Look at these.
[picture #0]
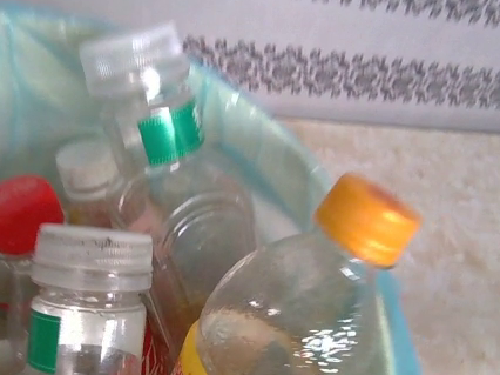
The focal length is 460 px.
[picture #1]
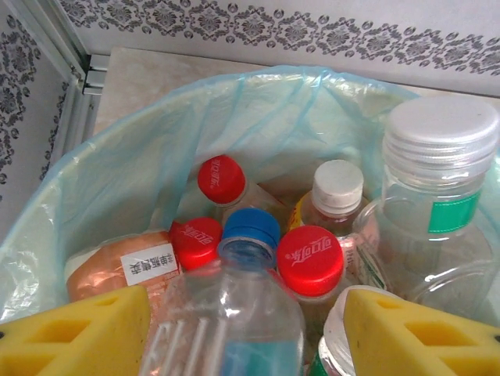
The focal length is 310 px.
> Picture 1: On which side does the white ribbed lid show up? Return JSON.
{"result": "right"}
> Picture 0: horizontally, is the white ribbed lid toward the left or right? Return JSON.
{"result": "left"}
